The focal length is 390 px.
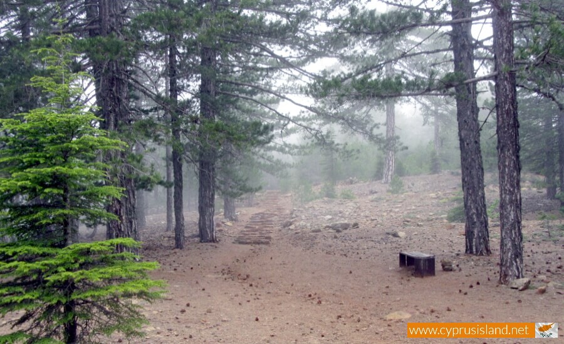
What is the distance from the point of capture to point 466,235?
33.7 ft

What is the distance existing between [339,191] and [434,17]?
2203cm

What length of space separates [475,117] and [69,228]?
971 centimetres

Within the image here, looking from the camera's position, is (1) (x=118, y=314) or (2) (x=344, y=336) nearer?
(1) (x=118, y=314)

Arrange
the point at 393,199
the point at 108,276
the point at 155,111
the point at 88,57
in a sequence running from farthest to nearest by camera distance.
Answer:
the point at 393,199
the point at 155,111
the point at 88,57
the point at 108,276

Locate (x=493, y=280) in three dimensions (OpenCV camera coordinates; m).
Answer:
(4.29, 2.21, 7.96)

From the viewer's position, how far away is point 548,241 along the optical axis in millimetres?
11508

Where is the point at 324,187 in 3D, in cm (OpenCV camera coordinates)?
(312, 112, 2852)

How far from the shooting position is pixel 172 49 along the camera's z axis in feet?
39.0

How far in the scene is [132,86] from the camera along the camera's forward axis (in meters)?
10.7

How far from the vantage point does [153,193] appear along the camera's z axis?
4478cm

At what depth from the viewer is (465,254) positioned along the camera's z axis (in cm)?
1027

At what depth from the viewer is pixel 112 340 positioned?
17.2 feet

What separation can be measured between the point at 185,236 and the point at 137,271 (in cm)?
1313

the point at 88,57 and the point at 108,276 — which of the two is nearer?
the point at 108,276

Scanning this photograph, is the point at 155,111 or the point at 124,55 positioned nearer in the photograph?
the point at 124,55

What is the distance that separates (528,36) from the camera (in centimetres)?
1147

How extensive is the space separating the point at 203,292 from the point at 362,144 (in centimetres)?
3121

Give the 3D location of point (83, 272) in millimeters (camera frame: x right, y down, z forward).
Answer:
(-1833, 930, 3627)

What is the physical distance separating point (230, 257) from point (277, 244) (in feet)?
11.4

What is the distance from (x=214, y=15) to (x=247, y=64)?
6.86m

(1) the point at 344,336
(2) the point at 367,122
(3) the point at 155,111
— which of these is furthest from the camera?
(2) the point at 367,122

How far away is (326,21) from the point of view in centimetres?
1227
